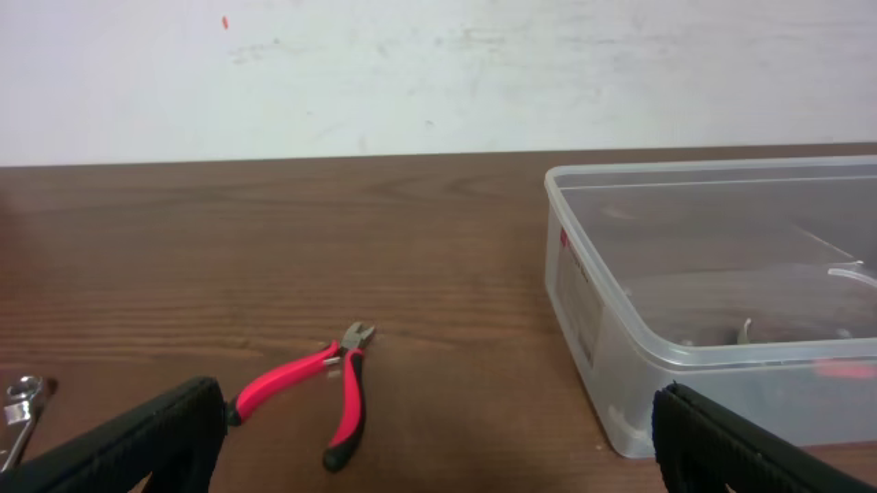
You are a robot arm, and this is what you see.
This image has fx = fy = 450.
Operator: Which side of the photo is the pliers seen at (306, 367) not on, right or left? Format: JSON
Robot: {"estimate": "right"}
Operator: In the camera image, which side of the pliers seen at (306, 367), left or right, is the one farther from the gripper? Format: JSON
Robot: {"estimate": "left"}
